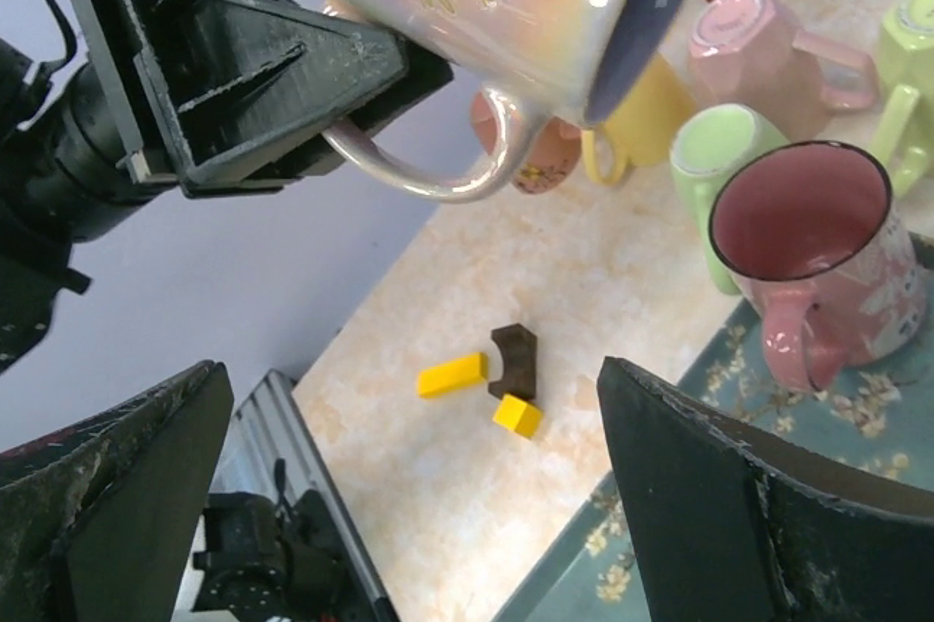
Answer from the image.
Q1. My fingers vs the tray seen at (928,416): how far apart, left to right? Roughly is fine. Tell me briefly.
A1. Looks like 28 centimetres right.

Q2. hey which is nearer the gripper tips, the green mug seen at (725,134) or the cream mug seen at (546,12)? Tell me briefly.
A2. It's the cream mug that's closer.

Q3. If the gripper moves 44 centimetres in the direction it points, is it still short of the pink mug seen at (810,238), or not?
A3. Nope

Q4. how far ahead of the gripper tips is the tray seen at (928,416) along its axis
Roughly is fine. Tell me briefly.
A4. Approximately 8 centimetres.

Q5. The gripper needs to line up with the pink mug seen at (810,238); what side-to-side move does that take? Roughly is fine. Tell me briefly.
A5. Something like 24 centimetres right.

